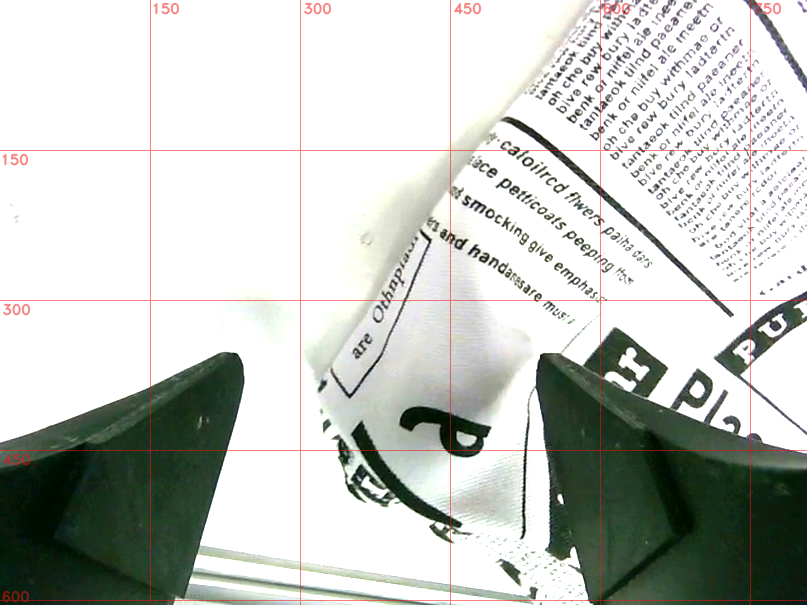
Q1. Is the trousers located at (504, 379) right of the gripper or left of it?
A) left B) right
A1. B

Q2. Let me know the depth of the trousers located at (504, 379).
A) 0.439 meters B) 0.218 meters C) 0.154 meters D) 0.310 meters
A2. C

